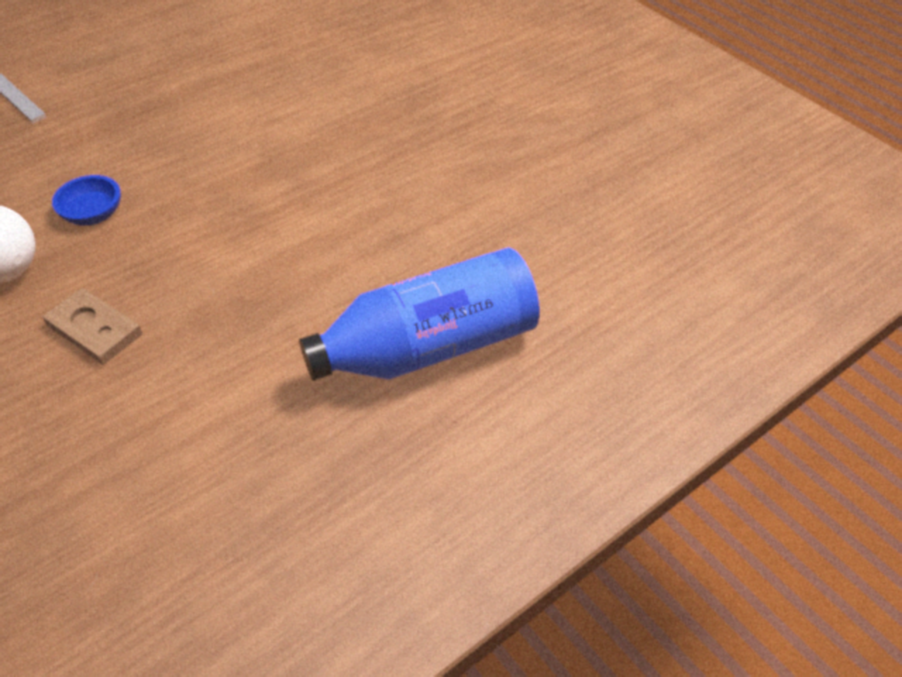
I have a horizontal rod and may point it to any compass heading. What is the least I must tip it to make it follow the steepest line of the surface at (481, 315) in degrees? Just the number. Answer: 56
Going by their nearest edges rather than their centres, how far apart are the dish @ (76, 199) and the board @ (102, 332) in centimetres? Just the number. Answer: 7.3
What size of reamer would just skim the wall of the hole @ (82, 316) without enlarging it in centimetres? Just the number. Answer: 1.8
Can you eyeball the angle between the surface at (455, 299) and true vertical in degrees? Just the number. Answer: 64
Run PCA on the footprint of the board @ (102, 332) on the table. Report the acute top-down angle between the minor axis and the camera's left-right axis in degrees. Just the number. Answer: 55
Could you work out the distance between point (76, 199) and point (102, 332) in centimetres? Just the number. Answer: 15.9
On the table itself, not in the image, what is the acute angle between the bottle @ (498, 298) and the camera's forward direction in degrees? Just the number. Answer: 65
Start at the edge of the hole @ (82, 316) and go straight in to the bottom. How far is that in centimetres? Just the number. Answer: 0.6
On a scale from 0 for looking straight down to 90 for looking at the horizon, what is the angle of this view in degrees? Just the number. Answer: 40
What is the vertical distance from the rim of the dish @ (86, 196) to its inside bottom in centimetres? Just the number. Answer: 1.1
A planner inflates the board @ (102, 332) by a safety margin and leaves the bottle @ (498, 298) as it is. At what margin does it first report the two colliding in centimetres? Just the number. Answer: 12.8
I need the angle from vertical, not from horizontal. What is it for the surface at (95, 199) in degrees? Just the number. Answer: 89
